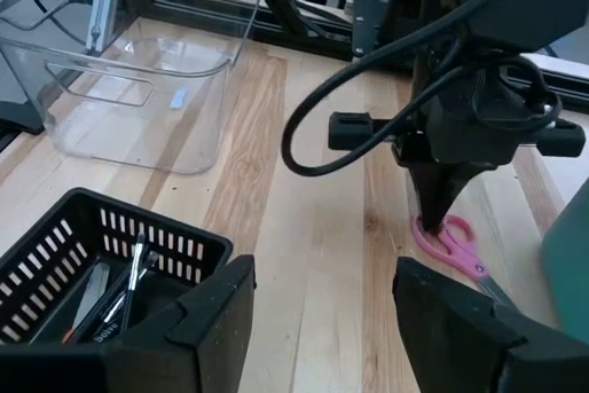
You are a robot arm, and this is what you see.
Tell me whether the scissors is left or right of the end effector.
right

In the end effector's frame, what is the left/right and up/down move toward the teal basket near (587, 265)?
20.4 centimetres to the right / 7.6 centimetres down

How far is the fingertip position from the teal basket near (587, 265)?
25.7 centimetres

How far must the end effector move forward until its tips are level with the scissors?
19.0 centimetres

